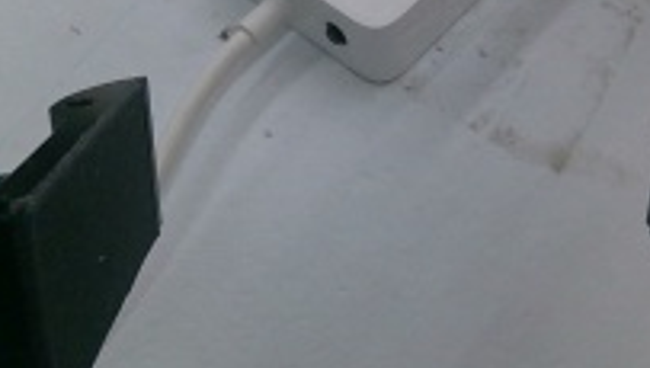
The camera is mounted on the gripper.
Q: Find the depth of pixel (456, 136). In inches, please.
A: 8.4 inches
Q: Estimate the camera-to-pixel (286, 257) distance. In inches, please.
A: 8.1 inches
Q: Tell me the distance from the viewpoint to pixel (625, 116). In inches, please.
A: 8.2 inches
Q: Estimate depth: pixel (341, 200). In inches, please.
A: 8.3 inches
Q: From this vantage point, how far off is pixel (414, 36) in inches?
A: 8.5 inches
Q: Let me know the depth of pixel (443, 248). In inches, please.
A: 7.9 inches
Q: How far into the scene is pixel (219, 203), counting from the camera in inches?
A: 8.4 inches
